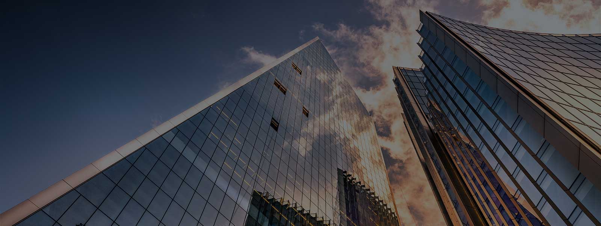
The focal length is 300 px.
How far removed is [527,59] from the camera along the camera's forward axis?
32.1 meters

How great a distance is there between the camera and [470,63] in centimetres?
2931

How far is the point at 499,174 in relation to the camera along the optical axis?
1158 inches

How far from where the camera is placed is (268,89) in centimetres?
4353

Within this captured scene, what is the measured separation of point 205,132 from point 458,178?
47098mm

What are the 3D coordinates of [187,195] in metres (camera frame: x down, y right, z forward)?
(5.82, -8.03, 21.09)

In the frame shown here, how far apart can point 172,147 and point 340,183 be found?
3074 cm

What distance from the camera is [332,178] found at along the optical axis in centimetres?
4634

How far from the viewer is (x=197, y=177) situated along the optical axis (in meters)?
23.0

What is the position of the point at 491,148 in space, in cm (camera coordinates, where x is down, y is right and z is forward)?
(338, 1841, 2866)

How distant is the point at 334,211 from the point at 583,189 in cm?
2750

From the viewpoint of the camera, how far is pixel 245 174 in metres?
28.2

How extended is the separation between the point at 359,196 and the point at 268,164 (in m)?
24.2

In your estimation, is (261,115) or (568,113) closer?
(568,113)

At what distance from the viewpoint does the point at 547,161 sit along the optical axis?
19547mm

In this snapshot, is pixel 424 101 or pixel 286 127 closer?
pixel 286 127

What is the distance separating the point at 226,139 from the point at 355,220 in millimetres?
24998

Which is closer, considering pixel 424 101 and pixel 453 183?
pixel 453 183

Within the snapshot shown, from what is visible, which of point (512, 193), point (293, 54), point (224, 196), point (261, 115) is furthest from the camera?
point (293, 54)

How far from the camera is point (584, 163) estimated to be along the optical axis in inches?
629

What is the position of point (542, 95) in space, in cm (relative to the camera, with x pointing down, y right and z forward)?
(-125, 1739, 2136)

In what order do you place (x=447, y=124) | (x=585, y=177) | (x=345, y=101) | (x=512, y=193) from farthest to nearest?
(x=345, y=101)
(x=447, y=124)
(x=512, y=193)
(x=585, y=177)

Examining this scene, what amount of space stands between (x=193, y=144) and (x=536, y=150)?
25853 mm
